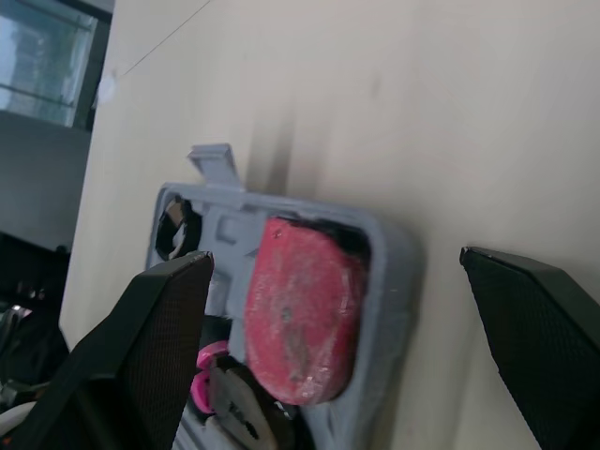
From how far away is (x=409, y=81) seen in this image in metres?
0.129

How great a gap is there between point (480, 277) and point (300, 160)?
0.102m

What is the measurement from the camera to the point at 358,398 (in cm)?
10.6

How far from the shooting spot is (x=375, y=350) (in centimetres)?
10.5

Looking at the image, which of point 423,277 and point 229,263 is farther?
point 229,263

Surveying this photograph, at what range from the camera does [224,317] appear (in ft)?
0.608

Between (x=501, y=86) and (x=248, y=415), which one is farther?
(x=248, y=415)

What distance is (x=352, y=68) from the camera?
0.501 ft

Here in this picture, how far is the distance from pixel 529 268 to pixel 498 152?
4.2 centimetres

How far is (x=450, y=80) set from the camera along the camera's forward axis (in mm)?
116

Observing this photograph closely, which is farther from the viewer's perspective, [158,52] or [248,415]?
[158,52]

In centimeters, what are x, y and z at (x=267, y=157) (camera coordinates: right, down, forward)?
(-1.9, -3.8, 19.5)

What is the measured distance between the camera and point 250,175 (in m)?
0.212

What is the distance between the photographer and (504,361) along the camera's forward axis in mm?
82

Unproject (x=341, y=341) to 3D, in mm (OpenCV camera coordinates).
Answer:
(11, 32, 107)

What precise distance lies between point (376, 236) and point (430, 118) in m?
0.047

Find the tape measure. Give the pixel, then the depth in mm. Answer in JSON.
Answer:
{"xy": [305, 305], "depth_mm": 122}
